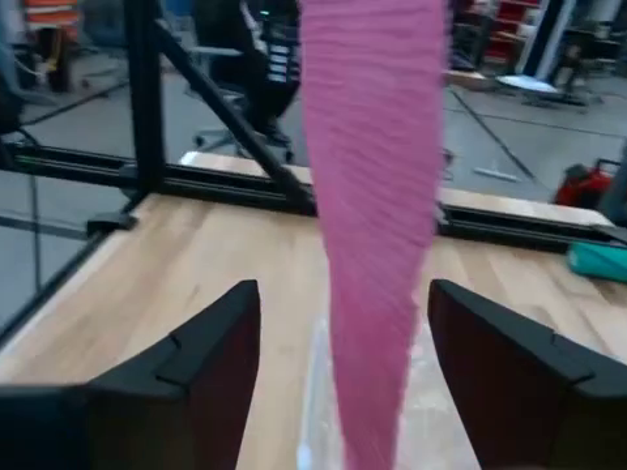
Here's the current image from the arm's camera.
- Let me know the depth of the spot at pixel (291, 21). In m, please. Round it. Reply in plain English.
- About 2.2 m from the camera.
- Quick one: depth of the spot at pixel (523, 84) in m? Round it. Reply in plain English.
- It's roughly 3.0 m from the lens.
- In terms of distance from the camera, does the spot at pixel (4, 338) exceed the spot at pixel (224, 152)? Write 1 for yes and 0 for no.
- 0
- Is it the case that the spot at pixel (297, 140) lies farther from the camera than the spot at pixel (312, 299)? Write 1 for yes and 0 for no.
- 1
- Please verify whether the lens is less than 6.3 m from the spot at pixel (460, 186). Write 1 for yes and 0 for no.
- 1
- Find the distance between the spot at pixel (523, 84) and the spot at pixel (291, 21). In m, please. Round it. Reply in plain English.
- My estimate is 1.8 m.
